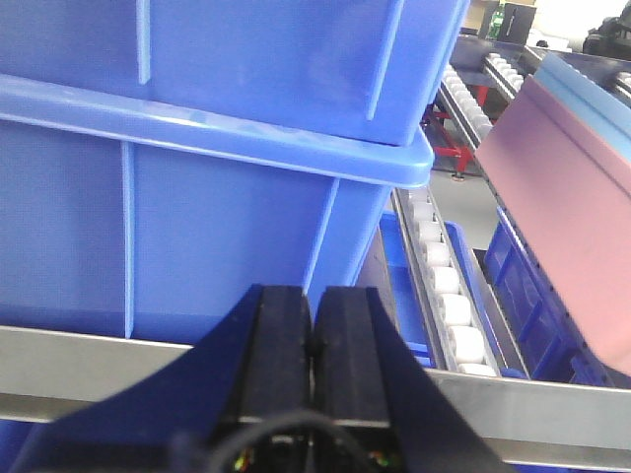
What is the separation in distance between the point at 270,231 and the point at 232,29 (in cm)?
11.2

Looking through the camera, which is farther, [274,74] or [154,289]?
[154,289]

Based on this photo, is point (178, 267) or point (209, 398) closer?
point (209, 398)

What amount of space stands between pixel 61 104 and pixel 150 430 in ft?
0.641

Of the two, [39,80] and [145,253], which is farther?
[145,253]

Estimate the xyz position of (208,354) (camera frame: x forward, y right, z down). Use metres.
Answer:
(0.086, -0.017, 0.025)

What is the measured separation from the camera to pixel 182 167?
0.830ft

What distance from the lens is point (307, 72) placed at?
0.231 m

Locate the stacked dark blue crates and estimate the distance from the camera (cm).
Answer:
[197, 149], 23.3 cm

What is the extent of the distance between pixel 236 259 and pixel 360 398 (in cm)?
22.0

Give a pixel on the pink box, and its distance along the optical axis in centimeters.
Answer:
(562,216), 45.6 centimeters

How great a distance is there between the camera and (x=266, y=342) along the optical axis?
0.095 metres

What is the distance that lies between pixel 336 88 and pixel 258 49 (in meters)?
0.041

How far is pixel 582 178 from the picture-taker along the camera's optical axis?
18.16 inches

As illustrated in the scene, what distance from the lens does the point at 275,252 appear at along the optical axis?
0.953ft

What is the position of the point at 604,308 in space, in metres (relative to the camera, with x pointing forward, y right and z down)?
(0.384, 0.236, 0.074)

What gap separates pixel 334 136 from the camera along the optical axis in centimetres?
24.9

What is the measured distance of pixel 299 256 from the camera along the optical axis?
11.49 inches

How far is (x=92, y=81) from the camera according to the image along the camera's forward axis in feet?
0.749
